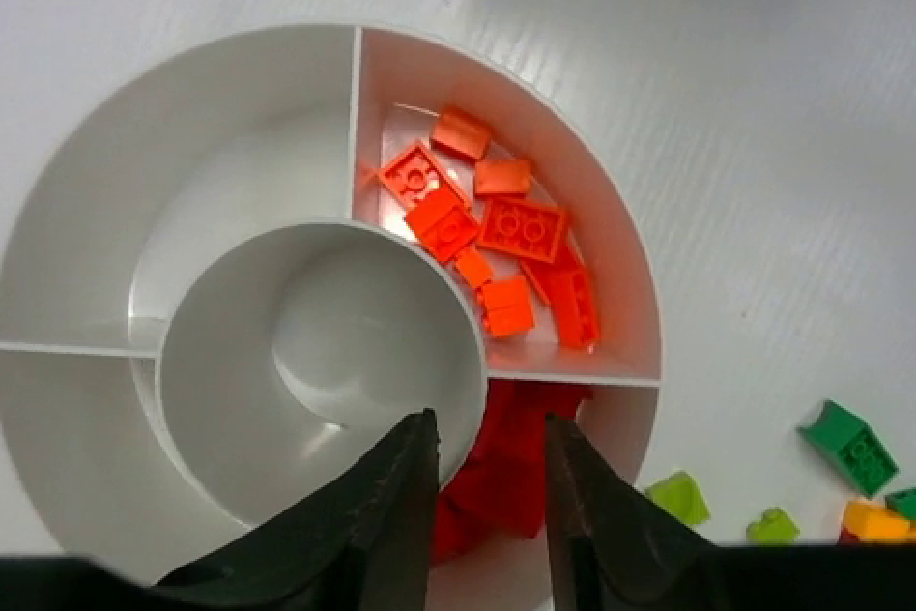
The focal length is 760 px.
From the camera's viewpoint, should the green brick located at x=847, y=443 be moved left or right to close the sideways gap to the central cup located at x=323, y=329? Left
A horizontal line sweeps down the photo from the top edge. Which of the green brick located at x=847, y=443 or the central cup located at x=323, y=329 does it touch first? The central cup
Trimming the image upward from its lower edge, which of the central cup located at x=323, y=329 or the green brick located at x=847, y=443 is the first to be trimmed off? The green brick
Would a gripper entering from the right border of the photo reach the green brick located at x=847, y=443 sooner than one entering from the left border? Yes
